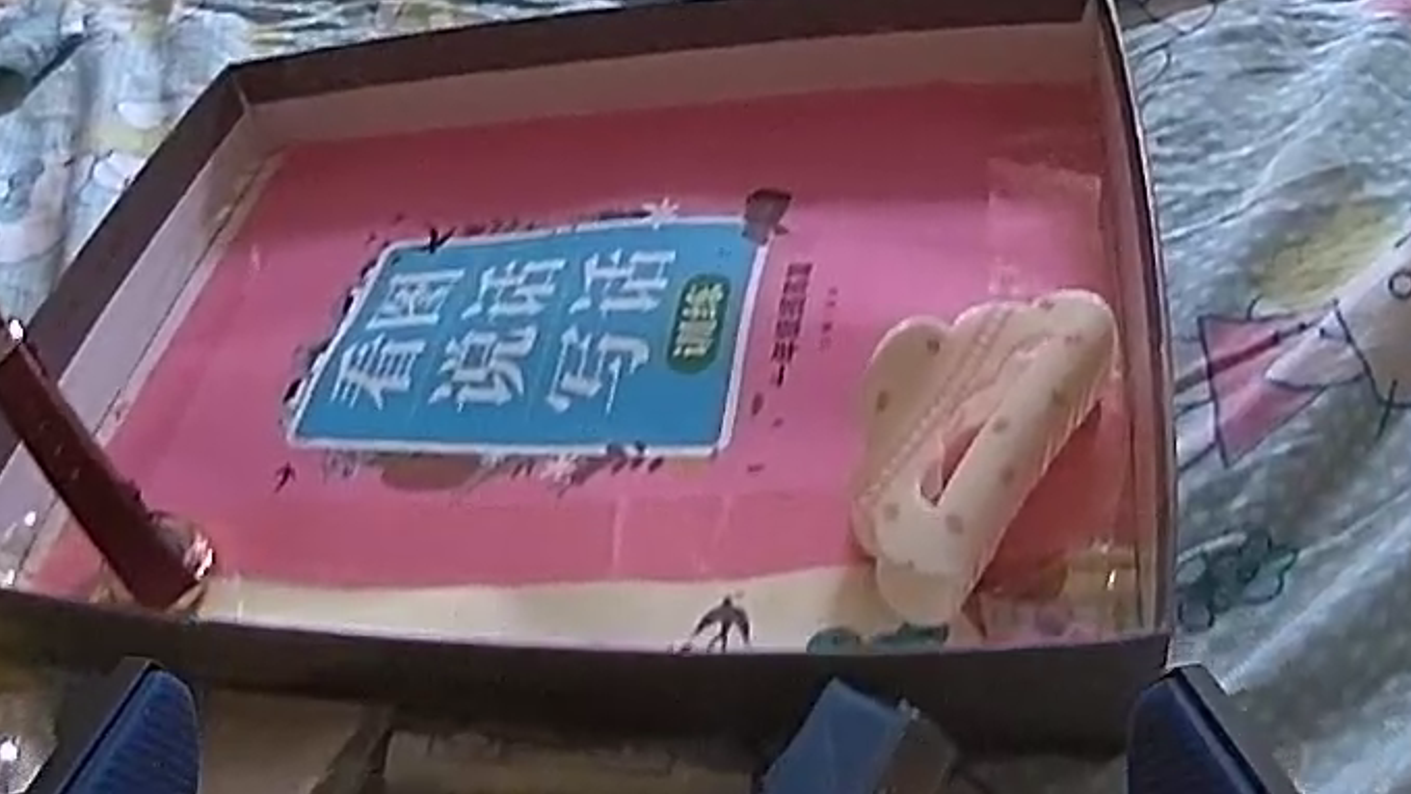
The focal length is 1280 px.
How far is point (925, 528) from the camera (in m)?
0.238
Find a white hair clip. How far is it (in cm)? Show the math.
Location: (977, 452)
Endpoints: (864, 374), (1036, 484)
Apparent span = √((1036 − 864)² + (484 − 374)²) = 204 px
Physical span ≈ 4.2 cm
Distance from the camera = focal length × physical span ÷ apparent span = 1280 × 4.2 ÷ 204 = 26.4 cm
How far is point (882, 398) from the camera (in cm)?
25.8
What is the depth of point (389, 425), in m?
0.331
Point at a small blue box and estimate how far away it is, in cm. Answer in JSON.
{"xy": [842, 774], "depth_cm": 19.6}
